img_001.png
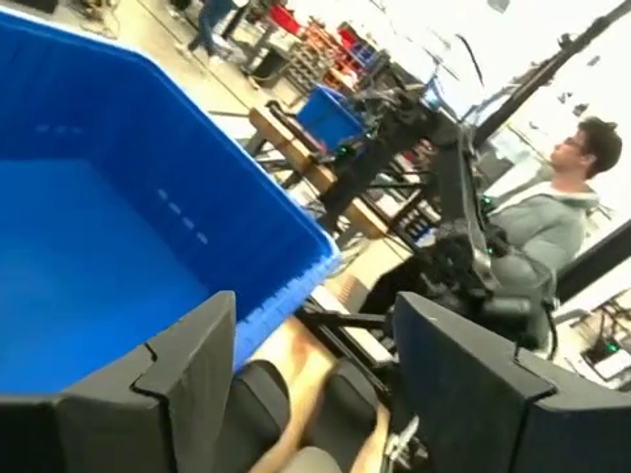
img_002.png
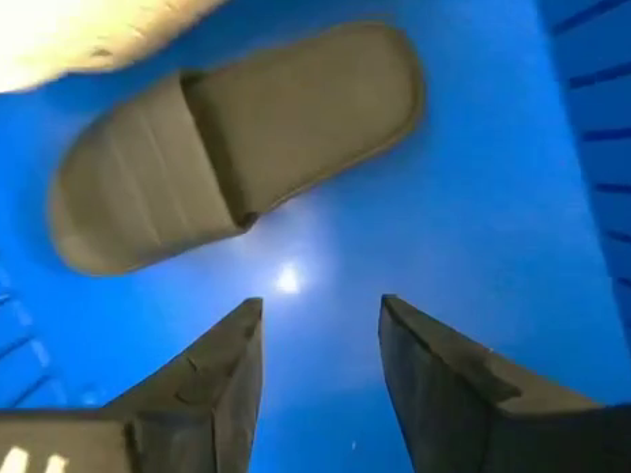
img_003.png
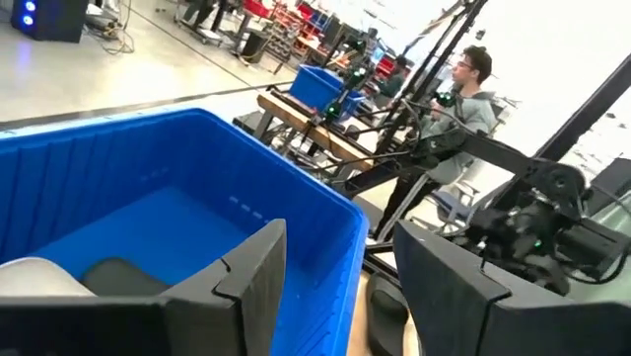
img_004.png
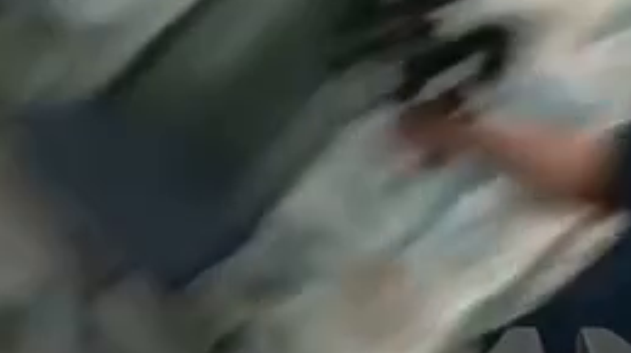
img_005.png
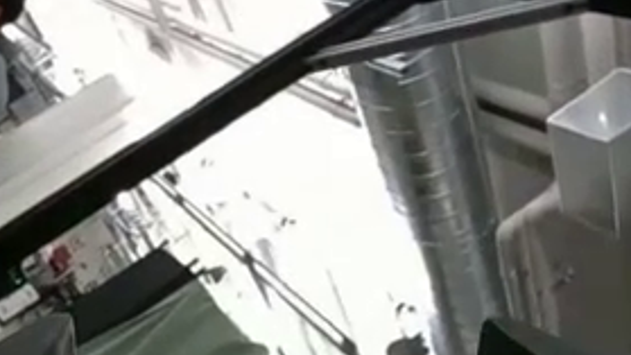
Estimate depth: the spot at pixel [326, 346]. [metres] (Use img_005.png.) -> 4.553m.
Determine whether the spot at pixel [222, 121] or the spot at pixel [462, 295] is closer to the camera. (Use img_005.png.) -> Pretty sure it's the spot at pixel [222, 121].
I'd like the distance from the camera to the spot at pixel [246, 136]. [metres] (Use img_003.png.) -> It's roughly 0.661m from the lens.
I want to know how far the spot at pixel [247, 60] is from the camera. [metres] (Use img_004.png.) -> Maybe 2.274m.
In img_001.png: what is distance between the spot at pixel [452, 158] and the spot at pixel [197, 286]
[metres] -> They're about 0.443m apart.
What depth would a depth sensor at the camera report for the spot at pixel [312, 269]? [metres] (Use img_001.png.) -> Roughly 0.527m.
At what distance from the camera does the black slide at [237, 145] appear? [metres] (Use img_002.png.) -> It's about 0.254m away.
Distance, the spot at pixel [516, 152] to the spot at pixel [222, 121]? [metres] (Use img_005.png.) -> ~2.571m
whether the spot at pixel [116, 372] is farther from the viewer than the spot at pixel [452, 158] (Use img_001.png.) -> nope
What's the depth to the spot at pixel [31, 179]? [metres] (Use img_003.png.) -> 0.381m from the camera.
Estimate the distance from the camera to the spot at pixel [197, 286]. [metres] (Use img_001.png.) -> 0.658m or so.
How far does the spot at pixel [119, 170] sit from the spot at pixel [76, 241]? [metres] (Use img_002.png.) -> Roughly 0.063m.
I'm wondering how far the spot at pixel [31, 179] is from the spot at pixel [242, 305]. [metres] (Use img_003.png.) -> I'd say 0.460m.
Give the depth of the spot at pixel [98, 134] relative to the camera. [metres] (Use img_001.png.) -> I'd say 0.652m.
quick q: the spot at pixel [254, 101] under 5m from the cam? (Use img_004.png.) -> yep
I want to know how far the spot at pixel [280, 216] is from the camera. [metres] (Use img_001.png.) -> I'd say 0.607m.
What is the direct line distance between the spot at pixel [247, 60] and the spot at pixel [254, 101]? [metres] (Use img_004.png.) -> That's roughly 0.123m.
